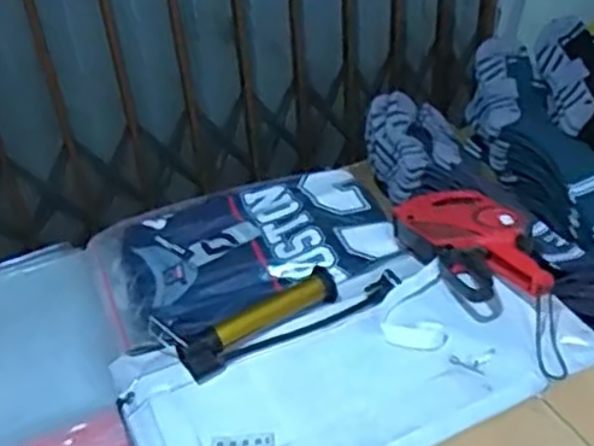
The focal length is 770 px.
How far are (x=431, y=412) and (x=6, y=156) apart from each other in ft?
4.771

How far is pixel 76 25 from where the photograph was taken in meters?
1.827

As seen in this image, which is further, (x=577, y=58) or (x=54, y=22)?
(x=54, y=22)

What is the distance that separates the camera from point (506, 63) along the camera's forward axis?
1175 mm

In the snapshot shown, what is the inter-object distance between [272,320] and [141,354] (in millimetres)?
148

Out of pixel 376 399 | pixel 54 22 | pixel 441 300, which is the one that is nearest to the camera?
pixel 376 399

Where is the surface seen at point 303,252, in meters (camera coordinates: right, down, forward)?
(0.008, 0.038, 0.988)

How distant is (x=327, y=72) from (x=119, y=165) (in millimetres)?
603

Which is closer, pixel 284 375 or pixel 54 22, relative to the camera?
pixel 284 375

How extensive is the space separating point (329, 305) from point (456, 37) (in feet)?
4.973

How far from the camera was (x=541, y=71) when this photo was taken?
117.0 cm

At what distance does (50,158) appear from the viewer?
6.401 ft

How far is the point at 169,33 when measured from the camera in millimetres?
1889

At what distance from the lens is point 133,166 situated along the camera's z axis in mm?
2006

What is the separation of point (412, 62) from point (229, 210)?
1.238 metres

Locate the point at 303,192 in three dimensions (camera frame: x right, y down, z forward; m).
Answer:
(0.009, -0.043, 1.089)

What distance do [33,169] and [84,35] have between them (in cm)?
36.3

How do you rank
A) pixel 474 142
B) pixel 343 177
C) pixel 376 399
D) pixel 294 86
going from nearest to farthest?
pixel 376 399 < pixel 343 177 < pixel 474 142 < pixel 294 86

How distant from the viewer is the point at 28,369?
0.994 meters

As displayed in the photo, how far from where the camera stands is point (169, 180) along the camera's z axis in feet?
6.706

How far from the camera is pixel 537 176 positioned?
3.442 feet

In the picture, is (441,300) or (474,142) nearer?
(441,300)

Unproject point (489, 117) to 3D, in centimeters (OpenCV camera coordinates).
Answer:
(28.6, -15.6, 114.0)
